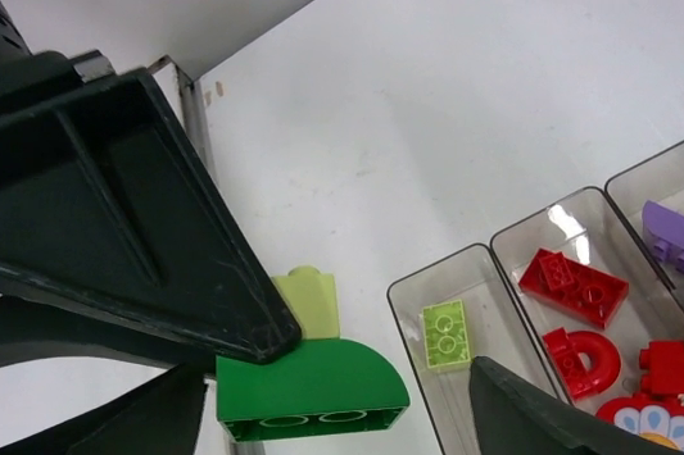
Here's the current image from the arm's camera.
For an observer way out past the dark green rounded brick located at (313,385) and the lime brick located at (444,336), facing the camera, which would be the foreground object, the lime brick located at (444,336) or the dark green rounded brick located at (313,385)? the lime brick
Is pulling the dark green rounded brick located at (313,385) to the right in the photo a way to move it away from the lime brick located at (444,336)? no
Is this statement false or true: the lime brick located at (444,336) is not to the left of the dark green rounded brick located at (313,385)? true
When painting this scene from back to front, would the dark green rounded brick located at (313,385) be painted before the lime brick located at (444,336)? no
